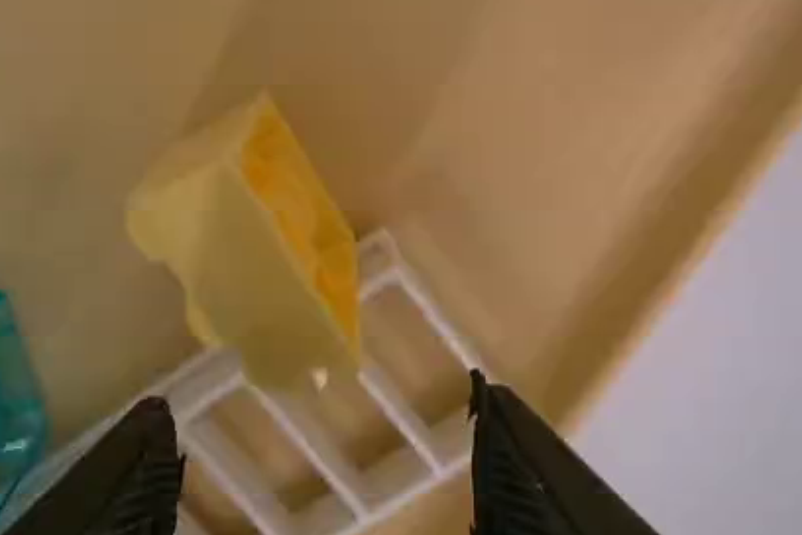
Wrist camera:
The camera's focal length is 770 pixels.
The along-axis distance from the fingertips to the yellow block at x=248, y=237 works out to 0.7 centimeters.
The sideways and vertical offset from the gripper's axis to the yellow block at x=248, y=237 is 0.9 centimeters left and 2.4 centimeters up.
